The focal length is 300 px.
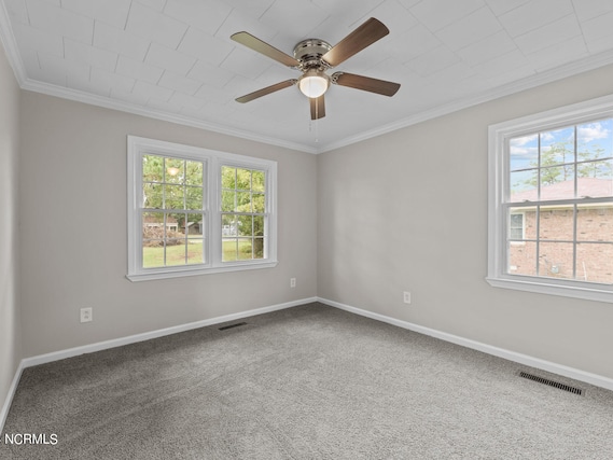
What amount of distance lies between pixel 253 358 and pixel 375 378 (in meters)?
1.13

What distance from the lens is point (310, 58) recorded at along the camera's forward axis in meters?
2.07

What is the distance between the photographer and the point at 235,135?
3963mm

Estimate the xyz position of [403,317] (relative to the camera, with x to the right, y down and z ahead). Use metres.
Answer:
(1.19, 1.07, 3.70)

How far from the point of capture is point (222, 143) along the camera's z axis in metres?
3.87

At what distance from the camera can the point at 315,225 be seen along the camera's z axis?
491 centimetres

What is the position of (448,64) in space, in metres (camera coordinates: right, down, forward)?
(1.13, -1.32, 2.40)

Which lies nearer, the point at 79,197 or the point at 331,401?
the point at 331,401

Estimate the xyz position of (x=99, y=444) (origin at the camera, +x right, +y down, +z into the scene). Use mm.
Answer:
(-1178, 1221, 1715)

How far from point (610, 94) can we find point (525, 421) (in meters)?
2.45

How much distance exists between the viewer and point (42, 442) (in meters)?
1.74

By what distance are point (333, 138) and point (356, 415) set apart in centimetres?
346

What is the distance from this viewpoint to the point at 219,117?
11.6ft

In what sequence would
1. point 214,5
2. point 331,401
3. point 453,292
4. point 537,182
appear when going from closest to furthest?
point 214,5 → point 331,401 → point 537,182 → point 453,292

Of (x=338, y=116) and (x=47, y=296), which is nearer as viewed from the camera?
(x=47, y=296)

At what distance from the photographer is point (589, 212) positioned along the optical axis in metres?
2.46

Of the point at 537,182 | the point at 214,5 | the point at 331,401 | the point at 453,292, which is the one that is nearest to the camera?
the point at 214,5

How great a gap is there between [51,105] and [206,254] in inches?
81.8

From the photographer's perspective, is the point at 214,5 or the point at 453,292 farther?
the point at 453,292

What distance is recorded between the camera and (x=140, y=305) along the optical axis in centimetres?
327

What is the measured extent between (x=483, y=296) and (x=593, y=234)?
1.01 meters

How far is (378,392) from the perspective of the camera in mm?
2265

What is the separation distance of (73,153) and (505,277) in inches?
168
